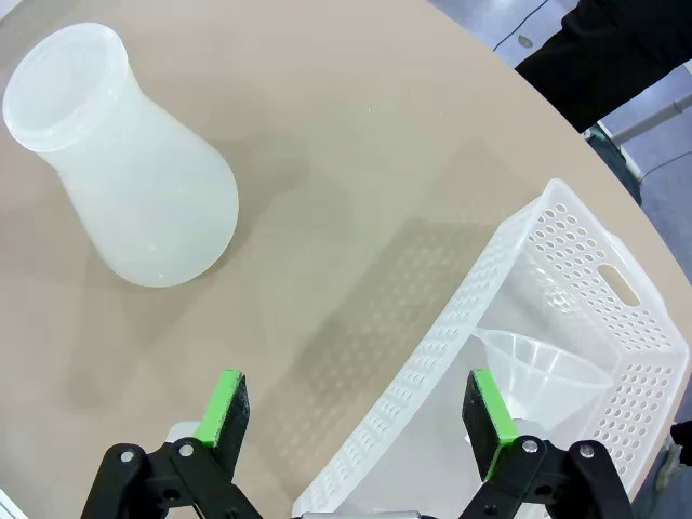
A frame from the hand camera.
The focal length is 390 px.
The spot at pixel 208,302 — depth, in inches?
The spot at pixel 208,302 lies at roughly 9.8 inches from the camera.
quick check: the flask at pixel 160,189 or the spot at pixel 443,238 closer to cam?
The nearer to the camera, of the flask at pixel 160,189 and the spot at pixel 443,238, is the flask at pixel 160,189.
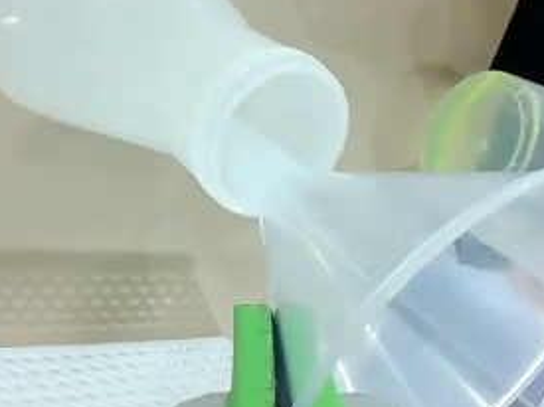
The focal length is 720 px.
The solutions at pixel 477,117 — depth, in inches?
The solutions at pixel 477,117 lies at roughly 14.3 inches from the camera.
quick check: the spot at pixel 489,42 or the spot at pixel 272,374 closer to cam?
The nearer to the camera, of the spot at pixel 489,42 and the spot at pixel 272,374, is the spot at pixel 272,374.
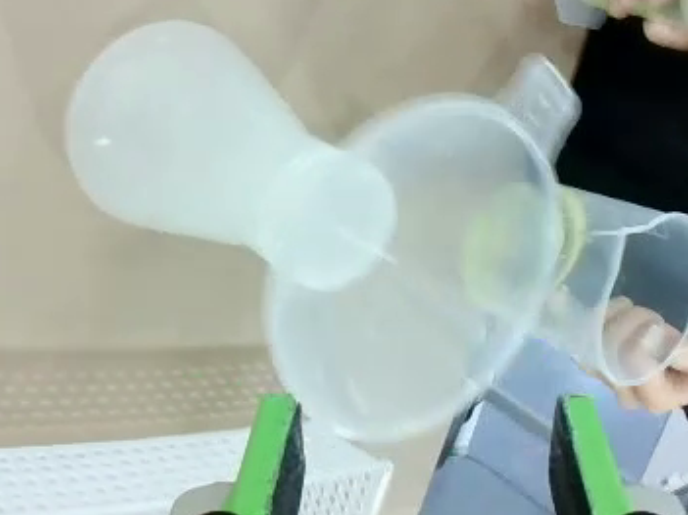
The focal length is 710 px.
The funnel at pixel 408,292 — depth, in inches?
The funnel at pixel 408,292 lies at roughly 9.3 inches from the camera.
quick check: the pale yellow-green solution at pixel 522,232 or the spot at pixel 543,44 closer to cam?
The nearer to the camera, of the pale yellow-green solution at pixel 522,232 and the spot at pixel 543,44, is the pale yellow-green solution at pixel 522,232.
